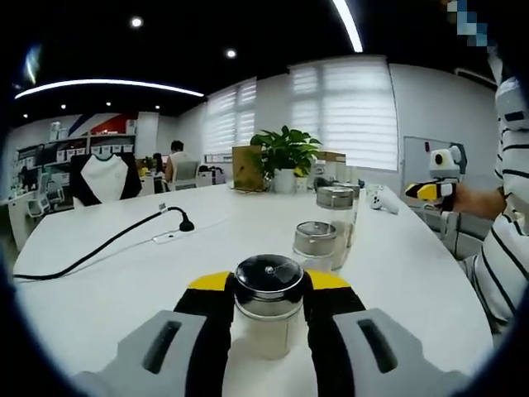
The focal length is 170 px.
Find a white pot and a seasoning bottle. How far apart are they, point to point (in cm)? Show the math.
White pot: at (283, 177), depth ~ 88.9 cm
Seasoning bottle: at (269, 285), depth ~ 9.0 cm
Gap in the image plane ~ 16.4 cm
Depth gap = 88.9 - 9.0 = 79.9 cm
Total distance = sqrt(gap in the image plane**2 + depth gap**2) = sqrt(16.4**2 + 79.9**2) = 81.6 cm
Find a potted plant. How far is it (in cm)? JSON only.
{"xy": [289, 150], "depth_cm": 88.3}
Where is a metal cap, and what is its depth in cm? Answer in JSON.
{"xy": [331, 198], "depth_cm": 21.8}
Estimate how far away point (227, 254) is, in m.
0.279
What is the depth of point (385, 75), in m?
1.633
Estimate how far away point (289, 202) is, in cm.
70.8
